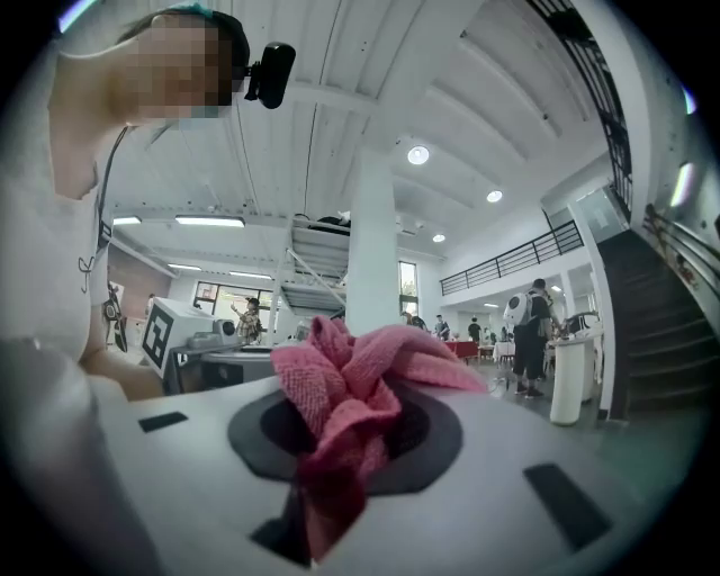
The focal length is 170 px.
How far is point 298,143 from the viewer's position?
4.265 ft

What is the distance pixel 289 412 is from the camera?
2.82 inches

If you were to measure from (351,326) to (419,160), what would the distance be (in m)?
4.33

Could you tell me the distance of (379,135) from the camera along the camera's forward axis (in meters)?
1.14

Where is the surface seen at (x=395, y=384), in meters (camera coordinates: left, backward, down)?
(-0.021, -0.085, 0.054)

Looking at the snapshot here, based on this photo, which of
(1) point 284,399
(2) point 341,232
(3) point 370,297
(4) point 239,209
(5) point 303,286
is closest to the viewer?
(1) point 284,399

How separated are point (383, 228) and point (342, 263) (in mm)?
715

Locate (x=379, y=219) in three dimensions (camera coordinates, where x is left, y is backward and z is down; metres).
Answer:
(-0.141, -0.993, -0.408)

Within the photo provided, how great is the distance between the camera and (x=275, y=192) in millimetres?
1907

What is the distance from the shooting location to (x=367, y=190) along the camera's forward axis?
1034mm

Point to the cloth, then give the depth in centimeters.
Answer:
[350, 396], 8.3 centimeters

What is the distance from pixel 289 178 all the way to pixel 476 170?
4.79 meters

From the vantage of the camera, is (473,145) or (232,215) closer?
(232,215)

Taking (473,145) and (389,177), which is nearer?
(389,177)

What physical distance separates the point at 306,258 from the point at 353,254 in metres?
0.73

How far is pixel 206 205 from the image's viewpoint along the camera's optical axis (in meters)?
1.91

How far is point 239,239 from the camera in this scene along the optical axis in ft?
9.86

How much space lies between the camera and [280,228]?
239.2 centimetres
